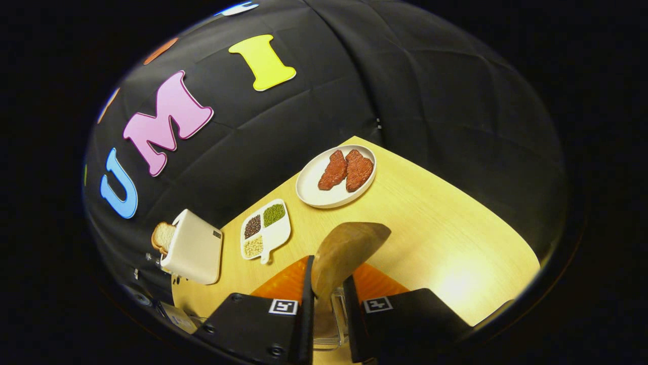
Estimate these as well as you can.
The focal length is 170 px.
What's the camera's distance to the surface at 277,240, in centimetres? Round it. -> 31 centimetres
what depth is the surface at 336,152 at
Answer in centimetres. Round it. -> 43 centimetres
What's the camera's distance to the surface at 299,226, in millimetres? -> 324 millimetres
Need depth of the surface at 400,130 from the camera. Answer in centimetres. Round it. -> 67 centimetres
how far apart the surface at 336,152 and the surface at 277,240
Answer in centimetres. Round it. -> 29 centimetres
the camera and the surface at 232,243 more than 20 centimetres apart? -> yes
